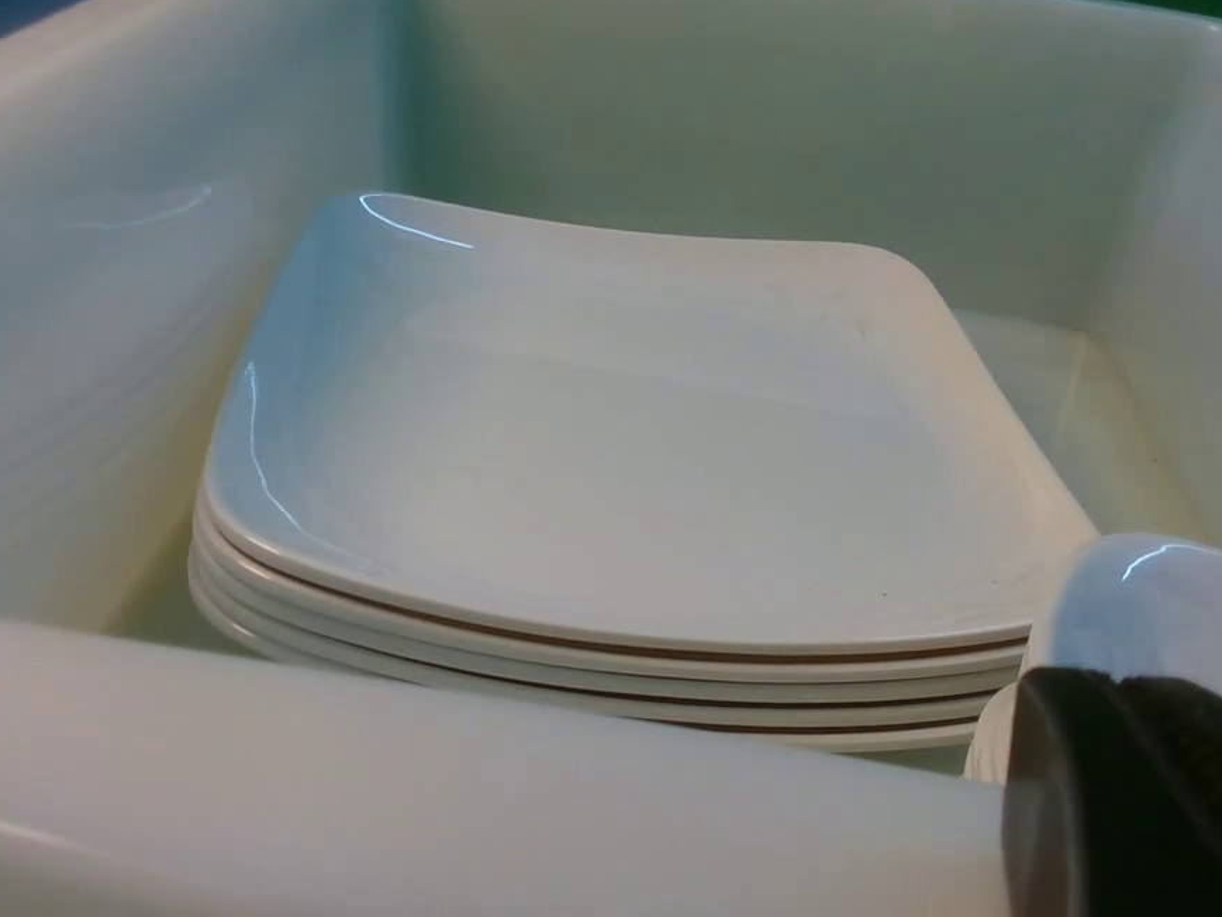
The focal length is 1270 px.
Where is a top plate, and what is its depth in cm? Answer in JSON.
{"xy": [591, 435], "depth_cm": 39.0}
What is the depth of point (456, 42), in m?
0.539
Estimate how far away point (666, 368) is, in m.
0.433
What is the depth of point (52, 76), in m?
0.290
